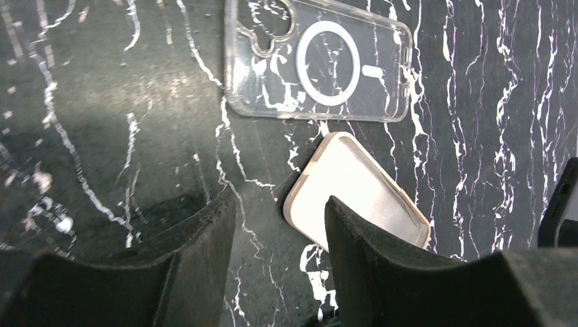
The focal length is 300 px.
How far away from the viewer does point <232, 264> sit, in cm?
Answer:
18.4 centimeters
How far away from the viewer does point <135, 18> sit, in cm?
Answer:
14.3 centimeters
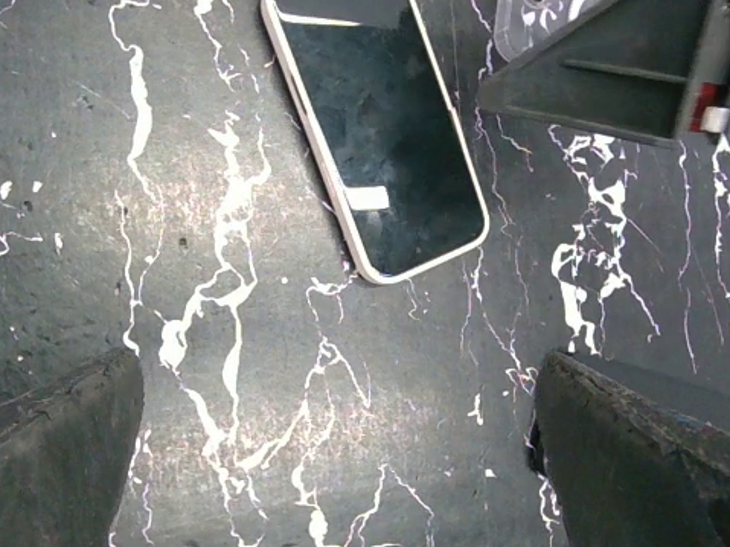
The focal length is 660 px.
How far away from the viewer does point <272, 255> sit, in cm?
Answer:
30.4 centimeters
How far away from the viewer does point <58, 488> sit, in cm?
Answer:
10.4 centimeters
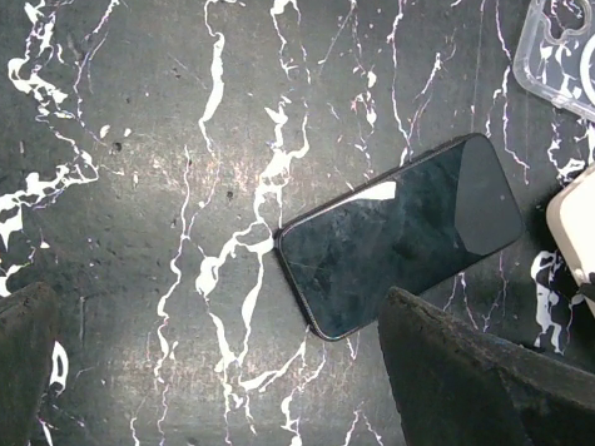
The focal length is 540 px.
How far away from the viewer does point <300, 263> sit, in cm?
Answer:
29.7 centimeters
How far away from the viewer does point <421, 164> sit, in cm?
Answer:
32.3 centimeters
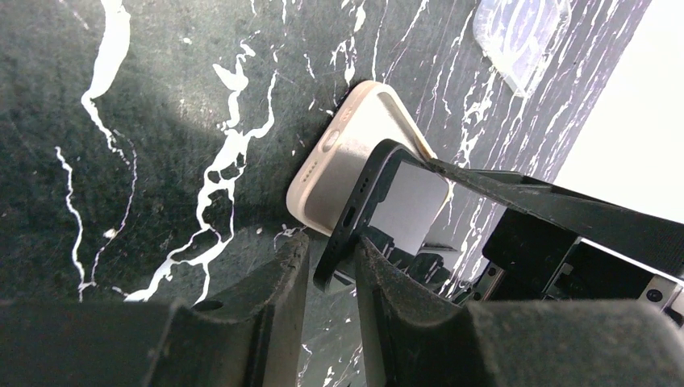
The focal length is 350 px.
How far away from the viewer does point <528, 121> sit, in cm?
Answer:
37.7 centimeters
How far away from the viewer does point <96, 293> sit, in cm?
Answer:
11.7 centimeters
